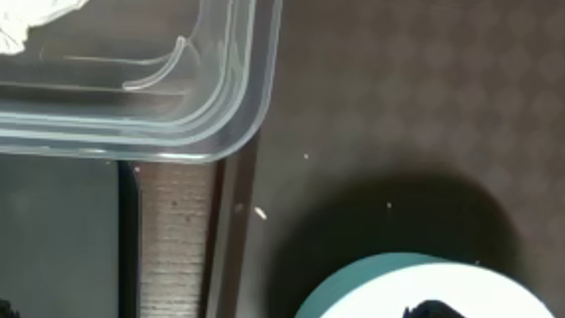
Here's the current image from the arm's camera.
> Assess if the spot at 56,313 is at a larger distance from the camera than the spot at 206,153.
yes
> The spot at 388,206 is how far from the camera?
292 millimeters
> The spot at 332,216 is how far from the camera?
288 millimeters
> how far the spot at 145,56 from the spot at 388,206
125 millimeters
> Estimate the distance from the camera to the spot at 504,222.
305 millimeters
> Depth reading at the spot at 145,56?
259 millimeters
> Could you tell me how far apart the spot at 238,166 and the spot at 332,216 really are?
48 millimeters
> How much distance separates the camera from the spot at 238,166?
275 millimeters
